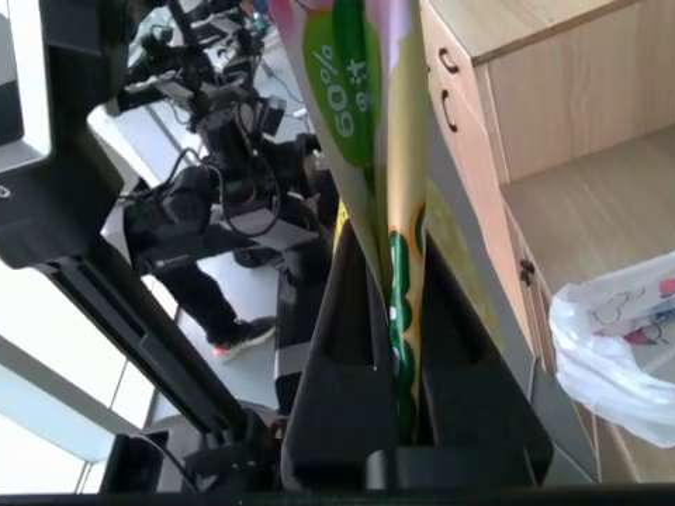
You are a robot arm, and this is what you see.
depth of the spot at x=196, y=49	1806 millimetres
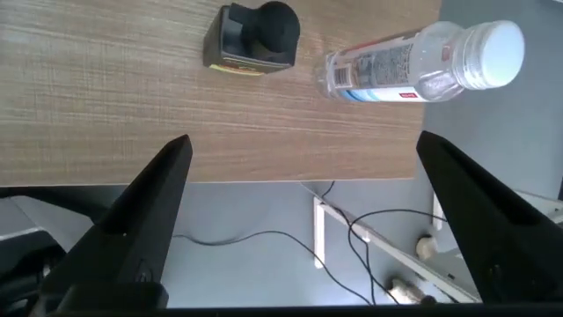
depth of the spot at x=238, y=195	1077 millimetres
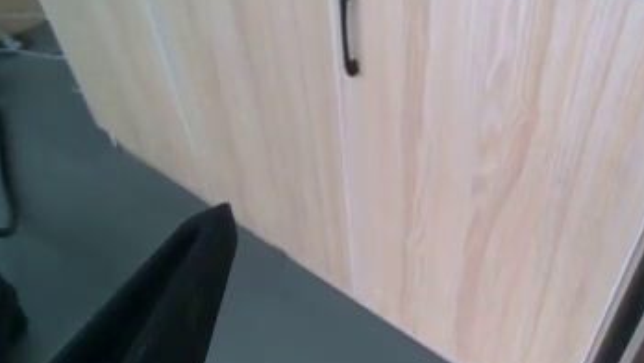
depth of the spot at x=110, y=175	1563 millimetres
